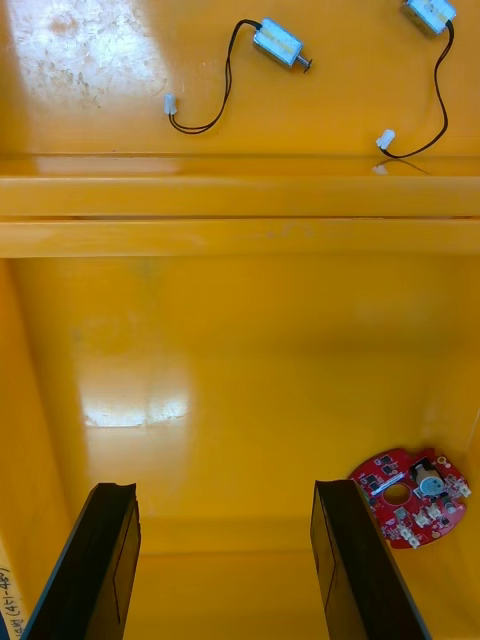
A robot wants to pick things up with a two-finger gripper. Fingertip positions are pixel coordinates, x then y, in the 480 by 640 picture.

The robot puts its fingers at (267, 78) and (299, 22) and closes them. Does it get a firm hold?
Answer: Yes

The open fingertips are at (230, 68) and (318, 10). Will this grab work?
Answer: Yes

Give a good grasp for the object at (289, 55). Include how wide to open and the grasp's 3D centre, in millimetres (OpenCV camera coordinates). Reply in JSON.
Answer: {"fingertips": [[265, 85], [302, 11]], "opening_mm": 34, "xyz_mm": [25, -122, 182]}

